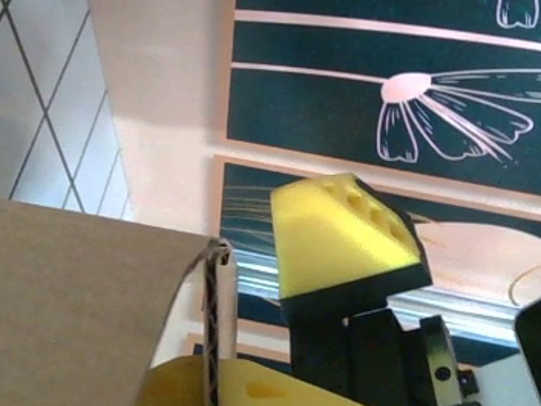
[INFO] the spot at column 324, row 310 distance from the spot at column 282, row 212 (metres): 0.057
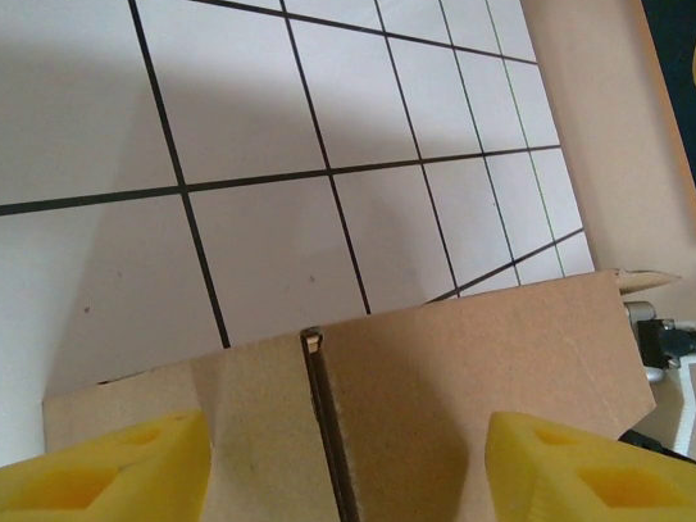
[INFO] the spot at column 10, row 403 distance from the spot at column 162, row 141 (metres): 0.124
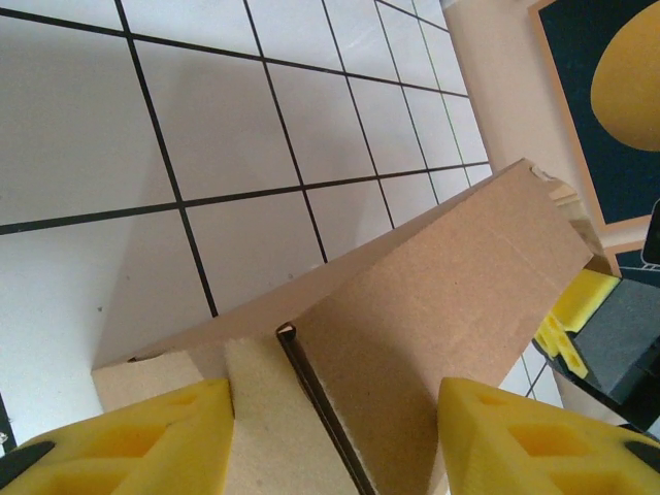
[INFO] the spot at column 471, row 69 distance from the spot at column 558, row 42 (metres): 0.116
